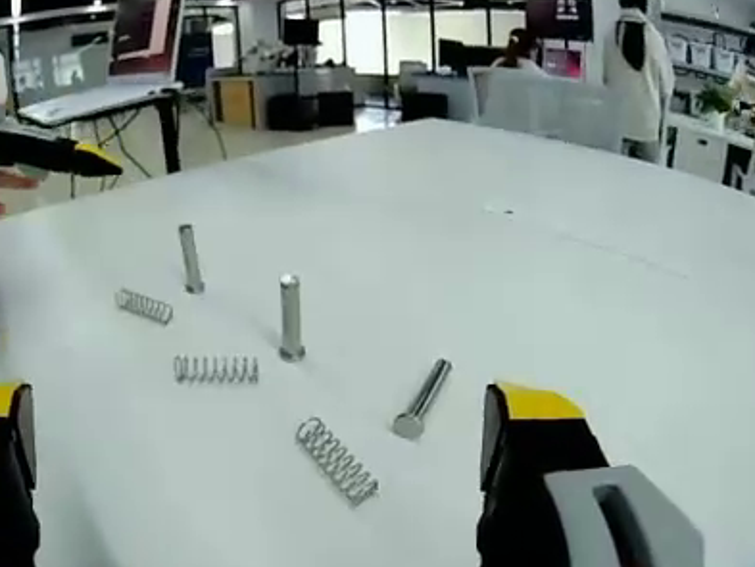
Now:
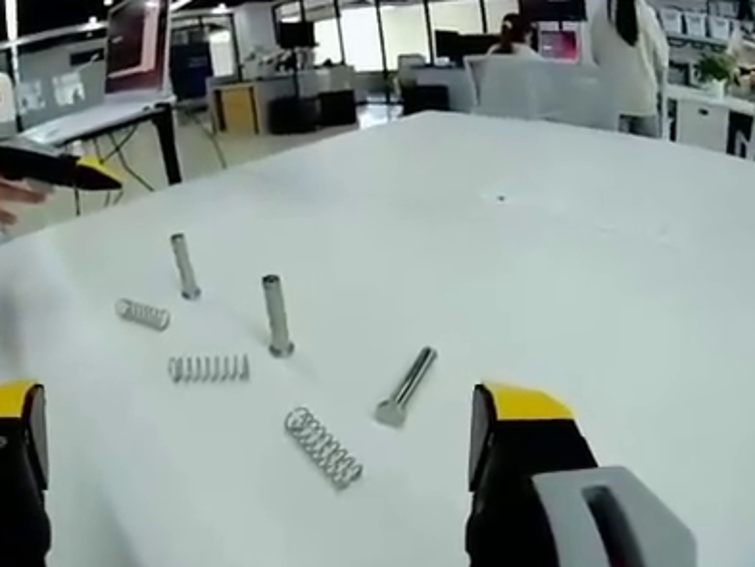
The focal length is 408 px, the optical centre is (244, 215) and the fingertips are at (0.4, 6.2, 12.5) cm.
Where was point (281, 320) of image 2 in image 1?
[295, 323]
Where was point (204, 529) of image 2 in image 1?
[210, 543]
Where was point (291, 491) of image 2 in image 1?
[303, 505]
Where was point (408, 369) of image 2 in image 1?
[424, 381]
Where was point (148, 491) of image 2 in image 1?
[149, 498]
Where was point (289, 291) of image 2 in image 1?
[304, 295]
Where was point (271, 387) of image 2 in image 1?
[281, 392]
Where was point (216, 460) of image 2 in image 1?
[223, 468]
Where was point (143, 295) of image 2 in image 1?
[144, 286]
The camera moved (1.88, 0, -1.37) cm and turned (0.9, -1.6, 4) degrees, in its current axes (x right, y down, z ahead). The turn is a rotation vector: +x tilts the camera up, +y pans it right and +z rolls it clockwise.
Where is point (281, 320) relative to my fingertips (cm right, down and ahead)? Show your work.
Match in image 1: (295, 323)
Lens distortion: small
Corrected for the turn = (295, 323) rotated by (-0.9, 1.6, -4) degrees = (315, 326)
Shift in x = 315 − 281 = 34 px
Pixels from centre = 315 − 244 = 71 px
Depth = (focal length × move right − pixels from centre × move ahead) ÷ shift = (408 × 1.88 − 71 × (-1.37)) ÷ 34 = (767.04 − (-97.27)) ÷ 34 = 864.31 ÷ 34 = 25.4 cm
Right of the camera ≈ 2.3 cm
Down from the camera ≈ 6.7 cm
From the fingertips = (right, down, depth) − fingertips = (2.3, 6.7, 25.4) − (0.4, 6.2, 12.5) = (1.9, 0.5, 12.9) cm
If I closed now, would that point be between the fingertips? no
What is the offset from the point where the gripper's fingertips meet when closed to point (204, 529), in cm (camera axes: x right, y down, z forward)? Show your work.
Match in image 1: (210, 543)
Lens distortion: too large to triangulate
Estimated depth ≈ 14.5 cm
Right of the camera ≈ -1.8 cm
Down from the camera ≈ 14.4 cm
From the fingertips = (right, down, depth) − fingertips = (-1.8, 14.4, 14.5) − (0.4, 6.2, 12.5) = (-2.2, 8.2, 2.0) cm
If I closed now, would that point be between the fingertips? no
